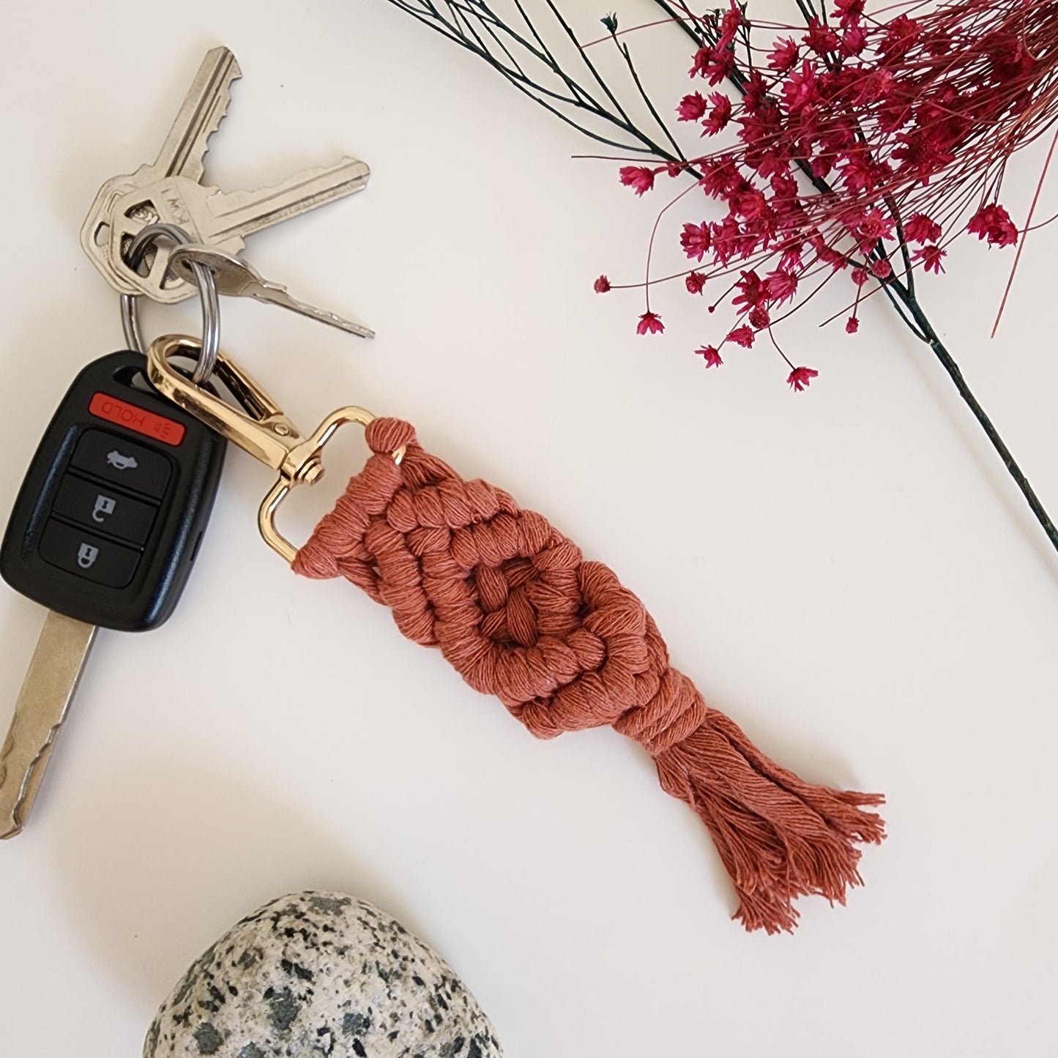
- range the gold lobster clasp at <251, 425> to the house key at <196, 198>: 4.8 cm.
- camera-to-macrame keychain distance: 26.7 cm.
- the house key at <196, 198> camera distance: 28.3 cm.
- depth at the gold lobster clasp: 26.9 cm.
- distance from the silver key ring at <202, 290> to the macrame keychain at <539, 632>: 8.7 cm.
